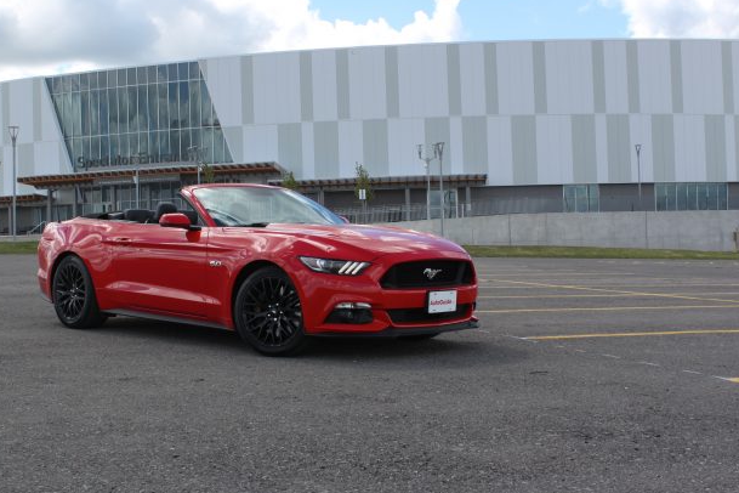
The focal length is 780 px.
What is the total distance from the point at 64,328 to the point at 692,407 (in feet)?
19.9

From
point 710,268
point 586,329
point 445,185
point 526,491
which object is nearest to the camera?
point 526,491

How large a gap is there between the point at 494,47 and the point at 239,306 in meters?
55.5

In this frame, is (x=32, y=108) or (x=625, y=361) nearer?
(x=625, y=361)

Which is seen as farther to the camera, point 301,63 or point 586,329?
point 301,63

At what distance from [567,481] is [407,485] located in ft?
2.20

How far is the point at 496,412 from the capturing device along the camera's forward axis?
4.50 m

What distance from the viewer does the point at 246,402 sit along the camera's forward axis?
4.68 m

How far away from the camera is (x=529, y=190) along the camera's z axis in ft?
195

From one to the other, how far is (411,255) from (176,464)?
10.3 feet

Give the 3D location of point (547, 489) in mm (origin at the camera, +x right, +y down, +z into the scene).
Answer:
(715, 976, 3159)

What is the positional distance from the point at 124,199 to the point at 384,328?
63.5 meters

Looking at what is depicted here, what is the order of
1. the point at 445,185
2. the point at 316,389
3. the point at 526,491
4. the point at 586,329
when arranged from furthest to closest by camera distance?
the point at 445,185, the point at 586,329, the point at 316,389, the point at 526,491

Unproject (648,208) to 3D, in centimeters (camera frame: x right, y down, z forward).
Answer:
(1679, -230, 4741)

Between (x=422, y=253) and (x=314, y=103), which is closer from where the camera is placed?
(x=422, y=253)

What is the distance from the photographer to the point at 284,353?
6272 mm

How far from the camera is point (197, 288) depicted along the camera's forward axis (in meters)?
6.85

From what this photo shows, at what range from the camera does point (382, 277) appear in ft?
20.0

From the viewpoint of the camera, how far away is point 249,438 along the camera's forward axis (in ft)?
12.7

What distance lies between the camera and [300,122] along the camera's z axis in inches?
2372

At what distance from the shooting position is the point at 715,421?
14.2 ft

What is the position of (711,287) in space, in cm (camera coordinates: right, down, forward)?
(666, 79, 1536)

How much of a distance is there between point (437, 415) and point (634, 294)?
976 centimetres
